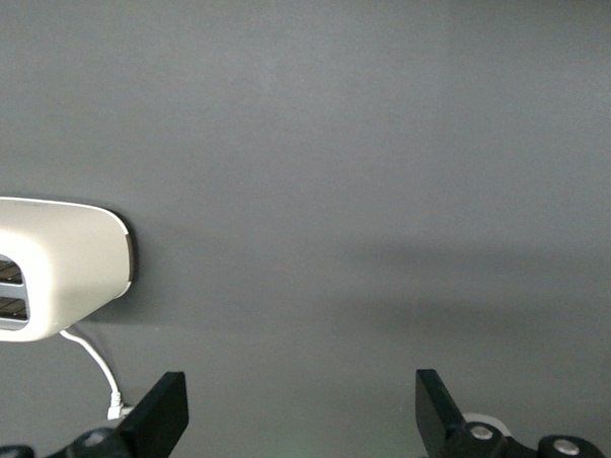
Q: Point to the appliance, then give the depth in cm.
A: <62, 264>, 41.9 cm
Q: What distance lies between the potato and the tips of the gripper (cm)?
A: can't see any potato
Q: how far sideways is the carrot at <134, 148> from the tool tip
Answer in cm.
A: no carrot visible
